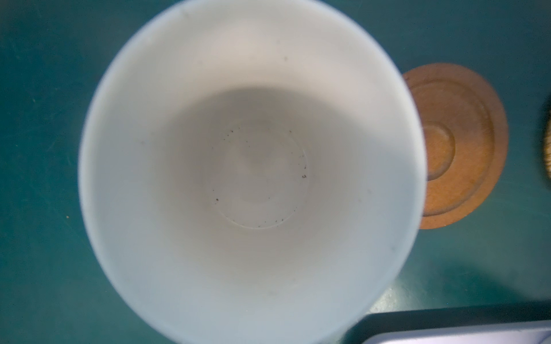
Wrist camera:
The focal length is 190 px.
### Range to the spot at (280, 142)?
13.1 centimeters.

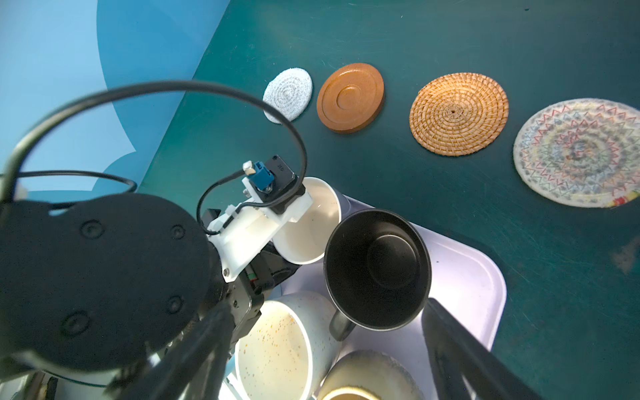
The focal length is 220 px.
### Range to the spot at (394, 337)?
25.3 centimeters.

